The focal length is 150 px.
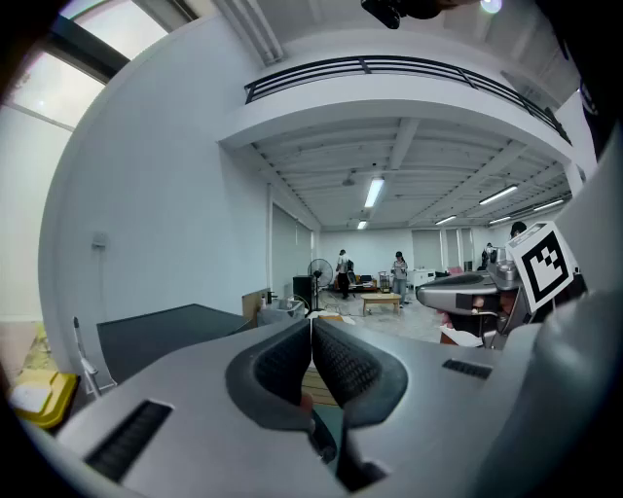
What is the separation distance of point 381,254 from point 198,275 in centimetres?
539.0

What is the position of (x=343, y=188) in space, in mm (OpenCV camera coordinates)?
(741, -1293, 3124)

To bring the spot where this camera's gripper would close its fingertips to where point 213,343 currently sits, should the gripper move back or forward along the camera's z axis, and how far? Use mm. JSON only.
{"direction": "back", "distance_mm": 46}

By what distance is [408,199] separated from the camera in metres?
3.470

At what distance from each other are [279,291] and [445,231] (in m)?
6.232

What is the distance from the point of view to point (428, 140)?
148.1 cm

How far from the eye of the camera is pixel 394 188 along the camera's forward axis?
298.2cm

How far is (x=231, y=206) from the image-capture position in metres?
1.592

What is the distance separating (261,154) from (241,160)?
1.307 feet

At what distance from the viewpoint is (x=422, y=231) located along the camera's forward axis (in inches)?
191.79

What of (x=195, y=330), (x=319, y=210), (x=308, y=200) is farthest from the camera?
(x=319, y=210)

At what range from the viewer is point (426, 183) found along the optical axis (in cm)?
259.0

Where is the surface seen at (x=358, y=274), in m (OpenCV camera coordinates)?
(1.802, 1.062, 5.249)

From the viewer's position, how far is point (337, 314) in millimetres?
2727

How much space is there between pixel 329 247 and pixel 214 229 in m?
4.485

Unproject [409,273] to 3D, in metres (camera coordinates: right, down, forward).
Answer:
(3.929, 1.099, 5.153)

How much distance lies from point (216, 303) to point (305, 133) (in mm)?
2248

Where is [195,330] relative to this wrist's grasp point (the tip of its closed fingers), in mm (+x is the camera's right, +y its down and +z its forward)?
(-501, 310, 380)

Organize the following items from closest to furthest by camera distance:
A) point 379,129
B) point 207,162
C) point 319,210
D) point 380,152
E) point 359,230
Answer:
point 207,162 → point 379,129 → point 380,152 → point 319,210 → point 359,230

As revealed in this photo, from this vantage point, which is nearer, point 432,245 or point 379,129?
point 379,129

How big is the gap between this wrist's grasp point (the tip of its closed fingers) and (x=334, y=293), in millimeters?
5699

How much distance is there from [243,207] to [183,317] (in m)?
1.527

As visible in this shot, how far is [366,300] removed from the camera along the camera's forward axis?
3.478 m

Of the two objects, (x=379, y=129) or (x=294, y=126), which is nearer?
(x=294, y=126)

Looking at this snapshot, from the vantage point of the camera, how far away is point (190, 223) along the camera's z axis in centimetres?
107.4

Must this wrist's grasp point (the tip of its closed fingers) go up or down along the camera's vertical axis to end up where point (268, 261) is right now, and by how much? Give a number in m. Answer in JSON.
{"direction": "down", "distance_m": 0.191}
